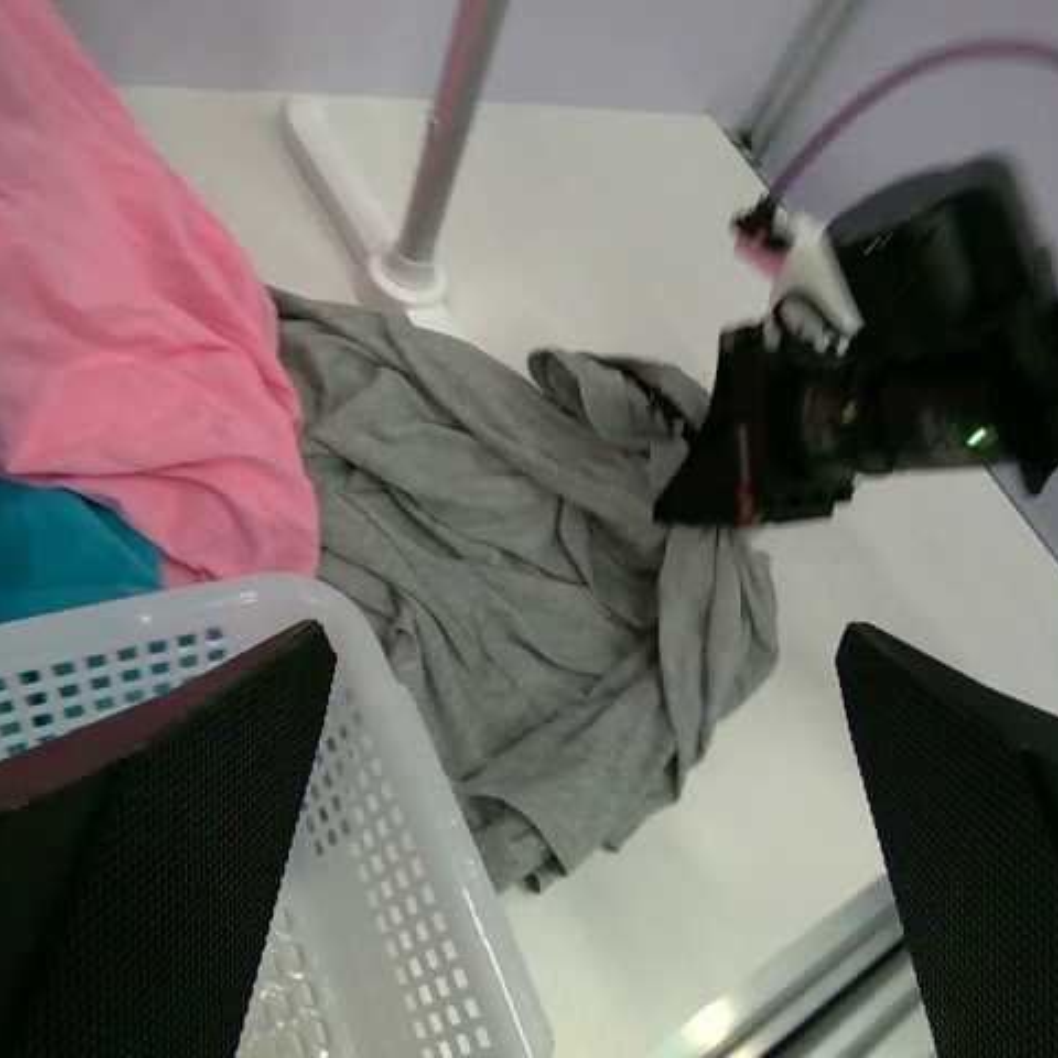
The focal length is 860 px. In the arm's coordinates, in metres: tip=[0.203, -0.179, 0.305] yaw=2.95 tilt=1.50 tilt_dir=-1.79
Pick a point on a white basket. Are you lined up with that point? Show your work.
White basket: at (395, 959)
Where the gripper would land, going straight down: (330, 943)
Gap right in the picture ≈ 0.022 m
Gap up in the picture ≈ -0.011 m
Picture right, in the arm's axes = (cos(yaw), sin(yaw)) = (cos(2.95), sin(2.95)) = (-0.982, 0.190)
Picture up, in the arm's axes = (-sin(yaw), cos(yaw)) = (-0.190, -0.982)
Move = gap right × picture right + gap up × picture up = 0.022 × (-0.982, 0.190) + (-0.011) × (-0.190, -0.982) = (-0.020, 0.015) m
Goal = tip + move = (0.203, -0.179) + (-0.020, 0.015) = (0.183, -0.164) m
Length of the move = √((-0.020)² + 0.015²) = 0.025 m
Lined up (within 0.02 m)? 0.025 ≥ 0.02, so no
